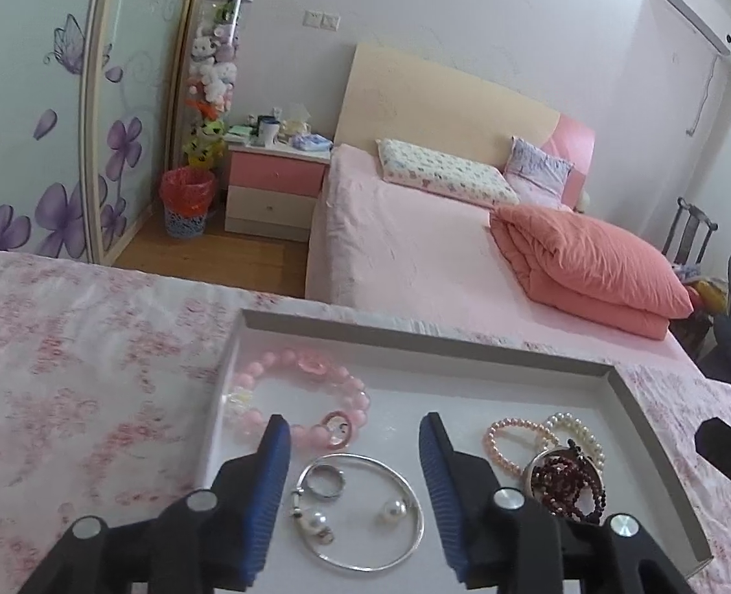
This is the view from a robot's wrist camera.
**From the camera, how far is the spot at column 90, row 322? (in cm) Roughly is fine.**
24 cm, roughly.

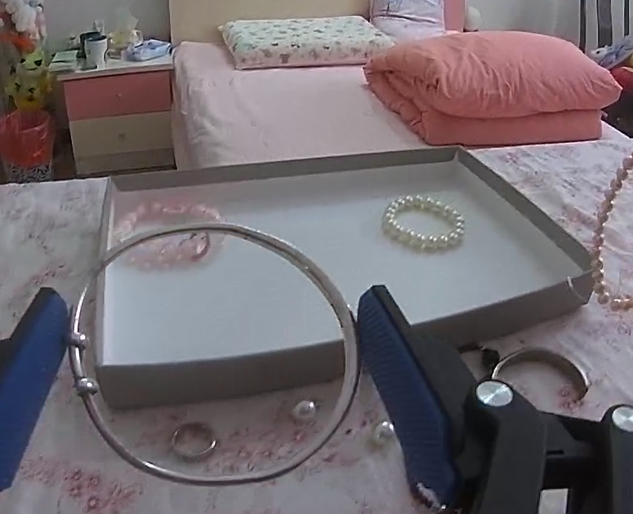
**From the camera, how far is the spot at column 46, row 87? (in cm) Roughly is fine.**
176 cm, roughly.

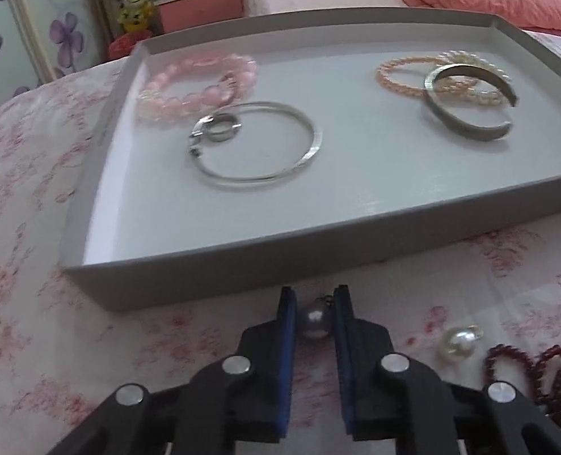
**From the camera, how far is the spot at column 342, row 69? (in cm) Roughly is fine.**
23 cm, roughly.

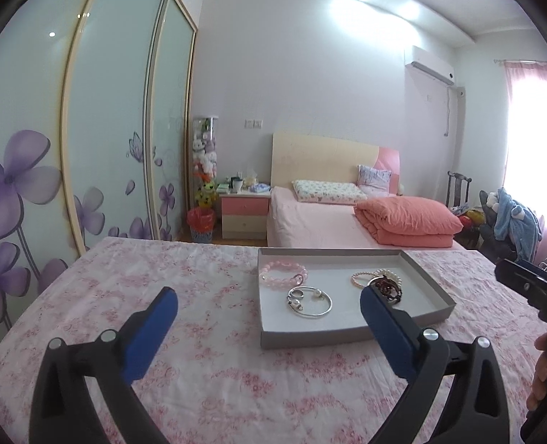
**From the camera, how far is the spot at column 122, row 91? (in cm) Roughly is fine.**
86 cm, roughly.

